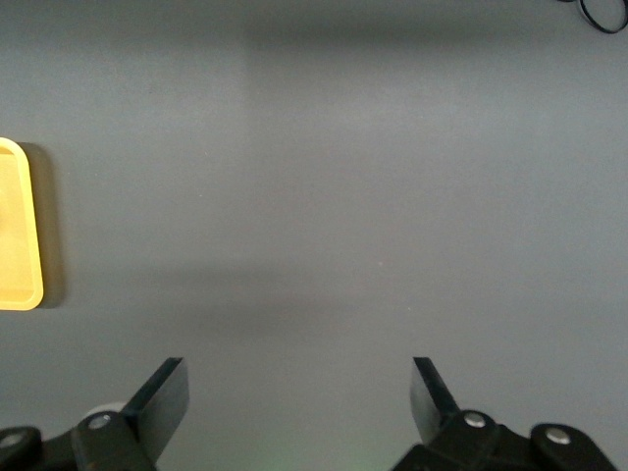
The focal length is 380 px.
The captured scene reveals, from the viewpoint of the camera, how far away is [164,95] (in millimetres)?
551

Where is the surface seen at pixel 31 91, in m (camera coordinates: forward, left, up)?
(0.557, 0.422, 0.215)

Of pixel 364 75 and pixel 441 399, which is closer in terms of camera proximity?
pixel 441 399

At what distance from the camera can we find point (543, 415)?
2.036 ft

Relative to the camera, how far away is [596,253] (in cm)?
56.8

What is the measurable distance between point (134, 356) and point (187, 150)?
1.160ft

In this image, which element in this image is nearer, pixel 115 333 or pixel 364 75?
pixel 364 75

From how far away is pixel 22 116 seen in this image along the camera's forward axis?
0.564 meters

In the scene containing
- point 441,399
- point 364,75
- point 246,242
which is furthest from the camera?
point 246,242

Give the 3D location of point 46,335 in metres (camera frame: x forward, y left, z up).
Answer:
(0.629, 0.451, -0.164)

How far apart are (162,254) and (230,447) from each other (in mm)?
357

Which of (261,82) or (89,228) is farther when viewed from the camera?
(89,228)

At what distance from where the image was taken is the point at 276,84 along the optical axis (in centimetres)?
54.2

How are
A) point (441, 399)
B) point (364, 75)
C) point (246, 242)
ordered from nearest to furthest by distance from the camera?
point (441, 399) < point (364, 75) < point (246, 242)

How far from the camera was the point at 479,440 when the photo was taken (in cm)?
9.6

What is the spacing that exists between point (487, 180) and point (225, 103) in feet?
1.306

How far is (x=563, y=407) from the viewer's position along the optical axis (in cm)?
61.7

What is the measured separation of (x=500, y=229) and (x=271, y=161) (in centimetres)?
35.7

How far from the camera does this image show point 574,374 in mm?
605

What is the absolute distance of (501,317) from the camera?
59.1 centimetres

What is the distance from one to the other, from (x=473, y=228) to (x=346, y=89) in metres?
0.276

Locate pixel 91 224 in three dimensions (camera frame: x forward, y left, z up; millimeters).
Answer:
(591, 352, 20)

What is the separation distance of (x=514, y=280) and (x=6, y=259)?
80.5 centimetres
